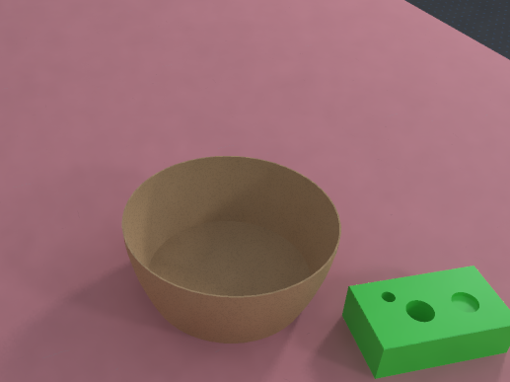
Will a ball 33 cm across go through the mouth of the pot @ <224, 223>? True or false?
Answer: False
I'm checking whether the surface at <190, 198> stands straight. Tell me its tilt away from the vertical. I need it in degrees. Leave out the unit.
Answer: 15
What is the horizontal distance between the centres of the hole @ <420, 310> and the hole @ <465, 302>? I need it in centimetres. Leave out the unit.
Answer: 4
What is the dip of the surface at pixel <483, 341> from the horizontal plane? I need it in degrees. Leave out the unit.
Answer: 90
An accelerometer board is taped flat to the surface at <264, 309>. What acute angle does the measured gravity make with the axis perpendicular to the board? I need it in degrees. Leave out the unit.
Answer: 81
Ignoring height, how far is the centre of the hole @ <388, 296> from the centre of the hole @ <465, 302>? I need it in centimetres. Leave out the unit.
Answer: 6
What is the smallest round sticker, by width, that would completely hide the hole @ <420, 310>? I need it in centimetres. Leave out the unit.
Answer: 2
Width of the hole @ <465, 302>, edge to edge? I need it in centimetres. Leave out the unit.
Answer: 2
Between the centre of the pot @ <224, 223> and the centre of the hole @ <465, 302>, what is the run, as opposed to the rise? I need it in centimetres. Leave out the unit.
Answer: 18
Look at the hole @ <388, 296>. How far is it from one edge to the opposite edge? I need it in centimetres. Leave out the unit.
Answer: 1
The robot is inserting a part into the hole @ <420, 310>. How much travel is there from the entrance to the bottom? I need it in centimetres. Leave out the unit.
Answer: 2
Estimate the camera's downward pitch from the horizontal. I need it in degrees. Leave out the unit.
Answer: 37
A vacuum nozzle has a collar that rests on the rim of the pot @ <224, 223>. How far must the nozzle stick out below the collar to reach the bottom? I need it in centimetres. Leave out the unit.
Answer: 6
